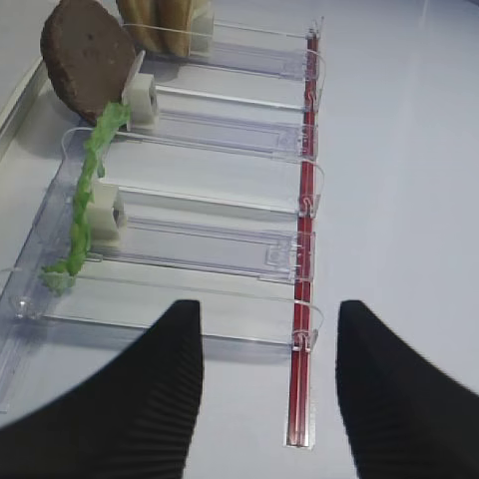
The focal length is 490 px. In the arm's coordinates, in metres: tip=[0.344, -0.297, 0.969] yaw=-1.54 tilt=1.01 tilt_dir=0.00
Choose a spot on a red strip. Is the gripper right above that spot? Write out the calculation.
Red strip: at (300, 368)
Going straight down, the gripper lands at: (252, 459)
Gap right in the image ~ 0.028 m
Gap up in the image ~ 0.050 m
Image right, in the arm's axes = (cos(yaw), sin(yaw)) = (cos(-1.54), sin(-1.54)) = (0.031, -1.000)
Image up, in the arm's axes = (-sin(yaw), cos(yaw)) = (1.000, 0.031)
Move = gap right * image right + gap up * image up = 0.028 * (0.031, -1.000) + 0.050 * (1.000, 0.031) = (0.051, -0.026) m
Target = tip + move = (0.344, -0.297) + (0.051, -0.026) = (0.395, -0.323) m
Length of the move = sqrt(0.051**2 + (-0.026)**2) = 0.057 m
Lined up (within 0.02 m)? 0.057 >= 0.02, so no
